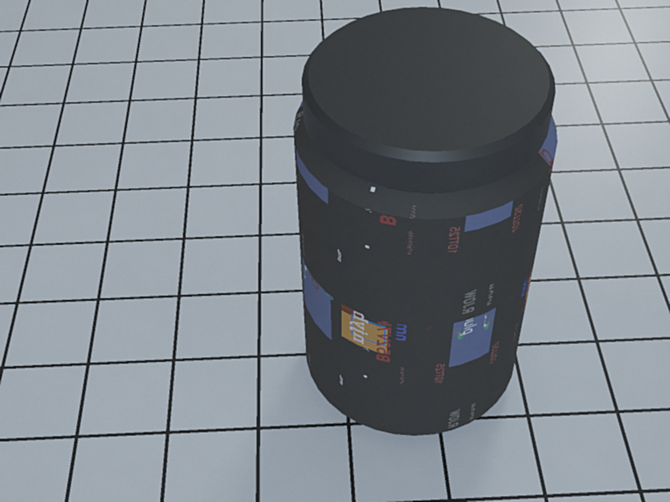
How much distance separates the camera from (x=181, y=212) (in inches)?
17.21

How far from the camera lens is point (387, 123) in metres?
0.27

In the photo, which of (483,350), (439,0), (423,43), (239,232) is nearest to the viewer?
(423,43)

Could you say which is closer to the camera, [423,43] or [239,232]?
[423,43]

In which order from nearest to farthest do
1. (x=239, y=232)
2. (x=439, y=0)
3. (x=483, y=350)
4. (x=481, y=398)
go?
(x=483, y=350)
(x=481, y=398)
(x=239, y=232)
(x=439, y=0)

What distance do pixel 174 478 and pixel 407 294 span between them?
114 millimetres

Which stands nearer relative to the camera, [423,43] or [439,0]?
[423,43]

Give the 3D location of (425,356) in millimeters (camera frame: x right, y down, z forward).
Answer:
(29, 34, 315)

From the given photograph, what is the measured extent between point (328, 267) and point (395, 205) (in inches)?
1.63

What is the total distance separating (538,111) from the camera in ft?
0.89

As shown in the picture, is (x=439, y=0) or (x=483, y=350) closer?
(x=483, y=350)

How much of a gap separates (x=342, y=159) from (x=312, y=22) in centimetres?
28.5

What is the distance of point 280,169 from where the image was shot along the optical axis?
456 mm

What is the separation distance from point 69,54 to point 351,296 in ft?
0.94

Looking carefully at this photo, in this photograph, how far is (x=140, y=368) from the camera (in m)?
0.38

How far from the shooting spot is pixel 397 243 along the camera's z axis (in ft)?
0.92

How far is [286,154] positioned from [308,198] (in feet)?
0.56

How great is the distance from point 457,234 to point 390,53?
58 mm

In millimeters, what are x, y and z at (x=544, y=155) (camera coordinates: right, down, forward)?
(61, -28, 285)

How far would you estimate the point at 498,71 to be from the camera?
28.4cm

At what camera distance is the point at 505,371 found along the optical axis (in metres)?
0.35

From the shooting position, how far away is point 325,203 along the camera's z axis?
0.936ft

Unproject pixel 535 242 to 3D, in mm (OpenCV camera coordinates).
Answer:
(63, -3, 308)
